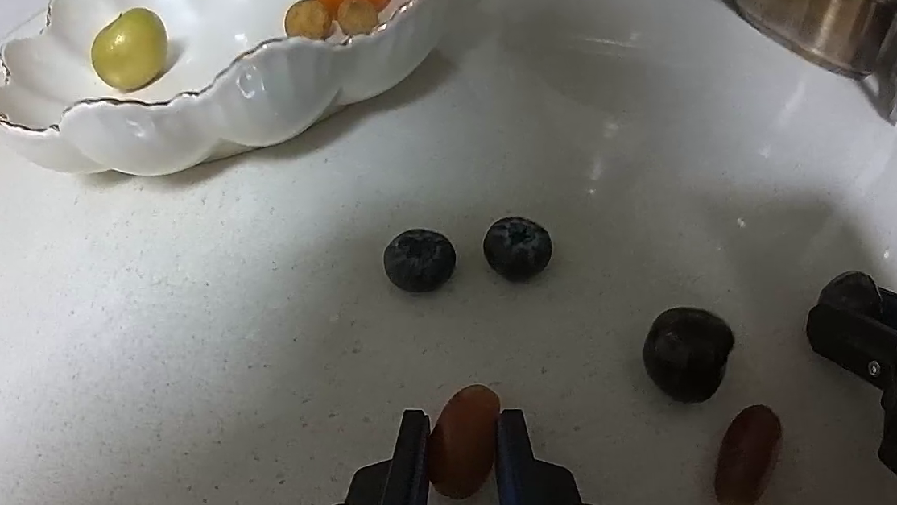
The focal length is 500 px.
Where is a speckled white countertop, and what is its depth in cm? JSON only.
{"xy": [105, 363], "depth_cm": 14.3}
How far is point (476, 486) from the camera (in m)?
0.118
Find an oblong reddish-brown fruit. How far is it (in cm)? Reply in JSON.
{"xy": [462, 451], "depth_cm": 11.5}
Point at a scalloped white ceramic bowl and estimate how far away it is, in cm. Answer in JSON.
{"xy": [241, 105], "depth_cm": 13.9}
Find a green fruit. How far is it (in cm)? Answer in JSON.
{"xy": [129, 48], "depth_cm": 19.9}
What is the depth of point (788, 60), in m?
0.281
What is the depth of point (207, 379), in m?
0.142
